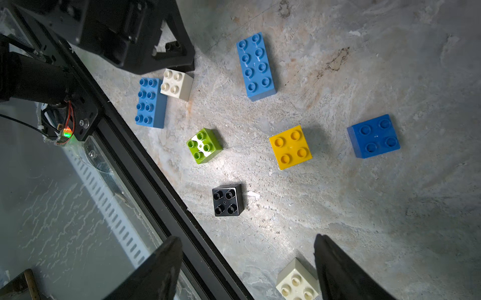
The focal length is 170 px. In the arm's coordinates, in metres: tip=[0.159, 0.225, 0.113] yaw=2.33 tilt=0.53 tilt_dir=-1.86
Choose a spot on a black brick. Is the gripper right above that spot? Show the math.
Black brick: at (226, 200)
Going straight down, the gripper lands at: (272, 192)
Gap right in the picture ≈ -0.051 m
Gap up in the picture ≈ -0.008 m
Picture right, in the arm's axes = (cos(yaw), sin(yaw)) = (cos(2.33), sin(2.33)) = (-0.688, 0.725)
Picture up, in the arm's axes = (-sin(yaw), cos(yaw)) = (-0.725, -0.688)
Move = gap right * picture right + gap up * picture up = -0.051 * (-0.688, 0.725) + (-0.008) * (-0.725, -0.688) = (0.041, -0.031) m
New position = tip + move = (0.159, 0.225) + (0.041, -0.031) = (0.200, 0.194) m
Length of the move = sqrt(0.041^2 + (-0.031)^2) = 0.051 m
Lined up (within 0.02 m)? 0.051 >= 0.02, so no
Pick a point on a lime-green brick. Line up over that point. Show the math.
Lime-green brick: at (204, 145)
Going straight down, the gripper lands at: (272, 192)
Gap right in the picture ≈ -0.078 m
Gap up in the picture ≈ 0.052 m
Picture right, in the arm's axes = (cos(yaw), sin(yaw)) = (cos(2.33), sin(2.33)) = (-0.688, 0.725)
Picture up, in the arm's axes = (-sin(yaw), cos(yaw)) = (-0.725, -0.688)
Move = gap right * picture right + gap up * picture up = -0.078 * (-0.688, 0.725) + 0.052 * (-0.725, -0.688) = (0.016, -0.092) m
New position = tip + move = (0.159, 0.225) + (0.016, -0.092) = (0.175, 0.133) m
Length of the move = sqrt(0.016^2 + (-0.092)^2) = 0.093 m
Lined up to begin with (within 0.02 m)? 0.093 >= 0.02, so no
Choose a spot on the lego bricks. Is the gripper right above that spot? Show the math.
Lego bricks: at (290, 148)
Going straight down, the gripper lands at: (272, 192)
Gap right in the picture ≈ 0.021 m
Gap up in the picture ≈ 0.050 m
Picture right, in the arm's axes = (cos(yaw), sin(yaw)) = (cos(2.33), sin(2.33)) = (-0.688, 0.725)
Picture up, in the arm's axes = (-sin(yaw), cos(yaw)) = (-0.725, -0.688)
Move = gap right * picture right + gap up * picture up = 0.021 * (-0.688, 0.725) + 0.050 * (-0.725, -0.688) = (-0.051, -0.019) m
New position = tip + move = (0.159, 0.225) + (-0.051, -0.019) = (0.108, 0.206) m
Length of the move = sqrt((-0.051)^2 + (-0.019)^2) = 0.054 m
Lined up (within 0.02 m)? 0.054 >= 0.02, so no
